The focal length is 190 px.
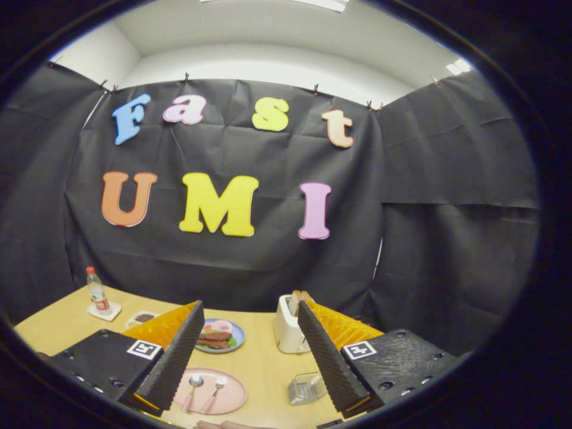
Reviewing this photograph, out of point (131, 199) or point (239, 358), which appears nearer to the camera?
point (239, 358)

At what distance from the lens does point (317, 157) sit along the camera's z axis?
953mm

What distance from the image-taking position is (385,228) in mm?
967

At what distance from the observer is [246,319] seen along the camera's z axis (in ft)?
2.13

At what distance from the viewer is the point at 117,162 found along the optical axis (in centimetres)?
64.7

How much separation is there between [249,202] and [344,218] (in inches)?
19.22

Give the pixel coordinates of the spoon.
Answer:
(195, 382)

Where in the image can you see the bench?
(264, 363)

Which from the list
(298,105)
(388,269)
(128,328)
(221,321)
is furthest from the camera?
(298,105)

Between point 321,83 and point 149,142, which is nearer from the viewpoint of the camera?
point 149,142

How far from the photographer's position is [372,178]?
1000 mm

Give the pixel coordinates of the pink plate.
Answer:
[236, 398]

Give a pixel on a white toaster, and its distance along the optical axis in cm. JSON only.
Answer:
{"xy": [287, 330], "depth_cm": 45.0}

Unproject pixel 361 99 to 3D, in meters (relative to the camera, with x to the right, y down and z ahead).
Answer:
(0.603, -0.959, 1.081)

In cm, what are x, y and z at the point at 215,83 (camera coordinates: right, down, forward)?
(-37.1, -89.3, 81.0)

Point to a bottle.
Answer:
[96,292]

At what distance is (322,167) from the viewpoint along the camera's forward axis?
956 millimetres

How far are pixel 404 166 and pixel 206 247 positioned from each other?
111.3cm

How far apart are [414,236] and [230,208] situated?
0.89m

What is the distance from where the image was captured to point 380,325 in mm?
771

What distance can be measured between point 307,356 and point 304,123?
119.8 centimetres

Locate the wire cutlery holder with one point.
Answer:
(307, 388)

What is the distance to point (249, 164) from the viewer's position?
857 mm
